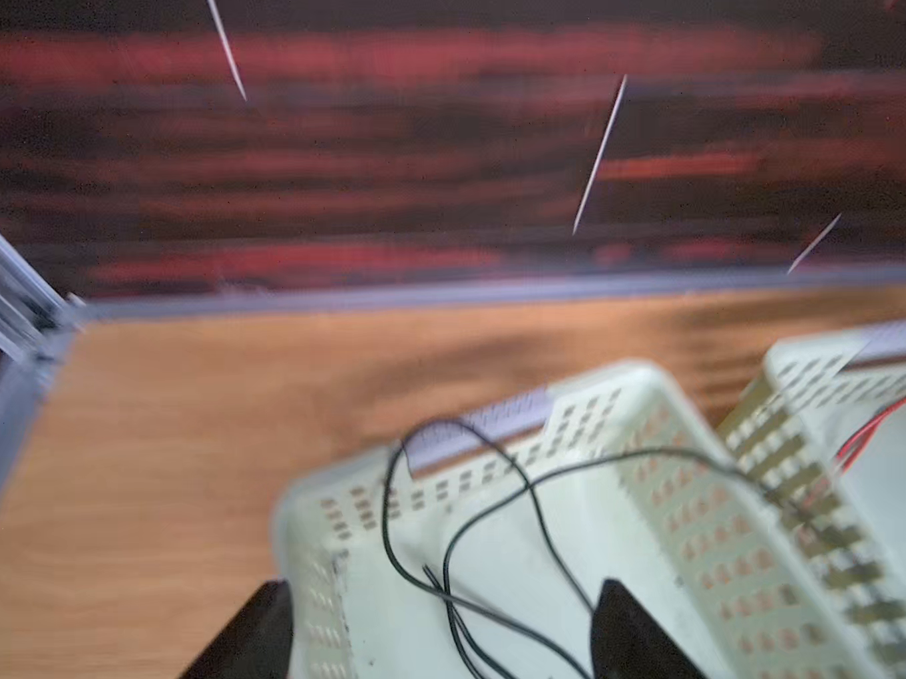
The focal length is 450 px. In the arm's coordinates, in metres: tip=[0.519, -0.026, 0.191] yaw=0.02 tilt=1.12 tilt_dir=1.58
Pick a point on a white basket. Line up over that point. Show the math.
White basket: pixel (658, 524)
Spot straight below the gripper: (427, 675)
Gap right in the picture ≈ 0.138 m
Gap up in the picture ≈ 0.069 m
Picture right, in the arm's axes = (cos(yaw), sin(yaw)) = (cos(0.02), sin(0.02)) = (1.000, 0.020)
Picture up, in the arm's axes = (-sin(yaw), cos(yaw)) = (-0.020, 1.000)
Move = gap right × picture right + gap up × picture up = 0.138 × (1.000, 0.020) + 0.069 × (-0.020, 1.000) = (0.137, 0.072) m
Goal = tip + move = (0.519, -0.026) + (0.137, 0.072) = (0.656, 0.046) m
Distance to move = √(0.137² + 0.072²) = 0.155 m
Already lined up (within 0.02 m)? 0.155 ≥ 0.02, so no
